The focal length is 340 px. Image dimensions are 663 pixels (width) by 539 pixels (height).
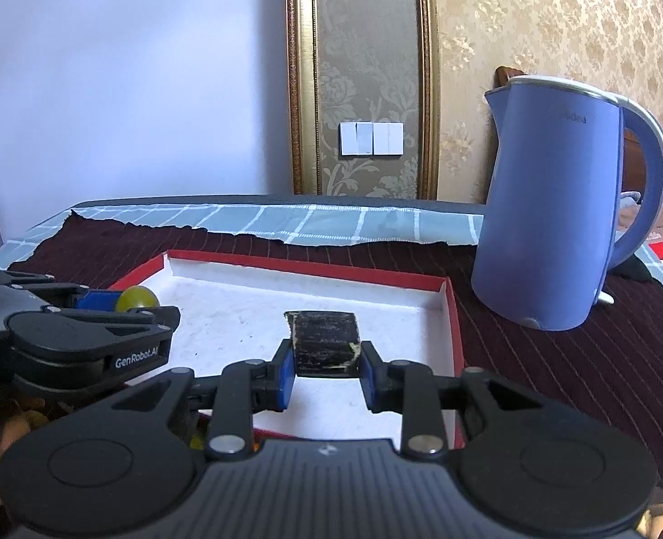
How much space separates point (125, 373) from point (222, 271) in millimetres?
244

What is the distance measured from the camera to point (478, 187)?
999 mm

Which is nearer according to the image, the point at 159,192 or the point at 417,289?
the point at 417,289

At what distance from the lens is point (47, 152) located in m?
0.815

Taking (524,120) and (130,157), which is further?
(130,157)

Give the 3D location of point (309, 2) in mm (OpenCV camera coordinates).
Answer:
(-55, -672, 655)

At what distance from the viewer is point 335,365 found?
0.127 meters

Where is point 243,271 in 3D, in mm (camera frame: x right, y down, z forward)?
(-93, 2, 350)

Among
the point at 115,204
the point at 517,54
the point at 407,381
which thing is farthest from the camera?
the point at 517,54

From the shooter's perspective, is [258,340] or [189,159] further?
[189,159]

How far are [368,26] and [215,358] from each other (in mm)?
870

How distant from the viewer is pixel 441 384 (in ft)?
0.289

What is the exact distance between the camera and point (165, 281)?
0.361m

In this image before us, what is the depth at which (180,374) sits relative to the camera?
8.4 cm

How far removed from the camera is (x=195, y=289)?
34.9cm

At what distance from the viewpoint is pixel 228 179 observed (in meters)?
0.955

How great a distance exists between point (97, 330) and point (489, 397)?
141mm

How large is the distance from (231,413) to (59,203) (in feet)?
4.237

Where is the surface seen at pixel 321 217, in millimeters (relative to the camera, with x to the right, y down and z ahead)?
(-16, -86, 553)

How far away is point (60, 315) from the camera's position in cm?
11.2

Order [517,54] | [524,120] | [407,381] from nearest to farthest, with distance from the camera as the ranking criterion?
1. [407,381]
2. [524,120]
3. [517,54]

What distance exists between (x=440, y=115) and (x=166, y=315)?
34.78 inches

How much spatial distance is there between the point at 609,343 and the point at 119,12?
1.347 metres
